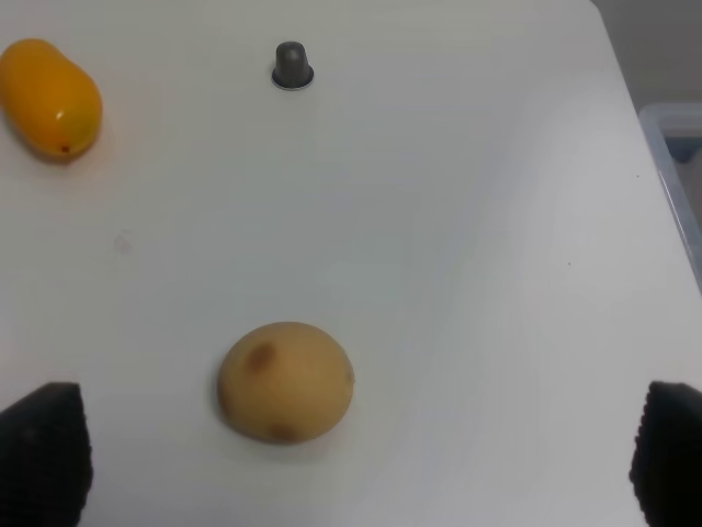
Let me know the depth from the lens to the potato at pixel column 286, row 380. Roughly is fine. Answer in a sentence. The depth of the potato at pixel column 286, row 380 is 14 in.
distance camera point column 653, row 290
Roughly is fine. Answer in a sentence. The estimated depth of point column 653, row 290 from the camera is 18 in.
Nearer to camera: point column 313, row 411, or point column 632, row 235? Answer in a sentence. Depth-wise, of point column 313, row 411 and point column 632, row 235, the nearer is point column 313, row 411.
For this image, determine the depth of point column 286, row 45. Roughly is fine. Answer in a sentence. Point column 286, row 45 sits 21 in from the camera.
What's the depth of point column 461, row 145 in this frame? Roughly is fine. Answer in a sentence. The camera is separated from point column 461, row 145 by 21 in.
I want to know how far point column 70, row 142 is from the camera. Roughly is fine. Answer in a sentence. The camera's distance to point column 70, row 142 comes out to 19 in.
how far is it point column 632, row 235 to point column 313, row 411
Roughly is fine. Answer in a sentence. Measured point to point, point column 632, row 235 and point column 313, row 411 are 11 in apart.
